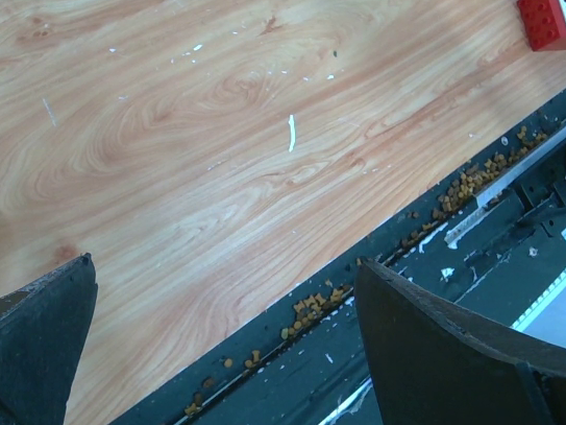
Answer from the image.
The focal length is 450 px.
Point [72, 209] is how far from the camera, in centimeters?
Point [72, 209] sits about 30.7 centimeters away.
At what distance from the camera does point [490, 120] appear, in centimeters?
Around 49.8 centimeters.
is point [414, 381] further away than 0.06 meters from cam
yes
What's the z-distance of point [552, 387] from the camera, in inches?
The camera is 2.5 inches from point [552, 387].
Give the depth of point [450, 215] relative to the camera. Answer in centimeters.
Its depth is about 45.8 centimeters.
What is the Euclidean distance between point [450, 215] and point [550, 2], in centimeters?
The distance is about 27.3 centimeters.
